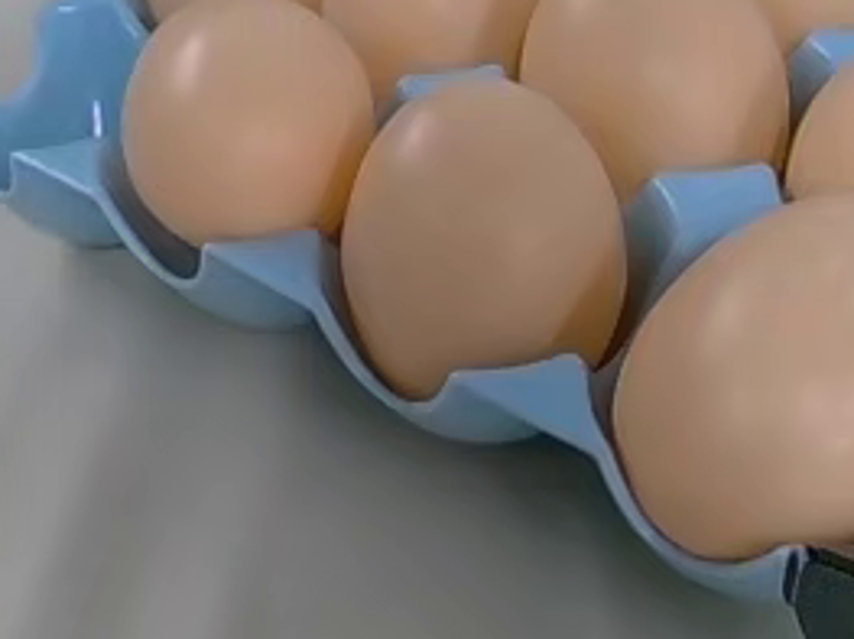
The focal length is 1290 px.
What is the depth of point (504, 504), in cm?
19.6
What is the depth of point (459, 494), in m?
0.197
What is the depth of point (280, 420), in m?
0.209
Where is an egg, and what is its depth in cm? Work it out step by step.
Pixel: (482, 244)
Edges: (448, 83), (502, 363)
Apparent size = sqrt((502 - 448)**2 + (363 - 83)**2) = 285 px
True size ~ 4.1 cm
Distance from the camera = focal length * true size / apparent size = 1290 * 4.1 / 285 = 18.6 cm
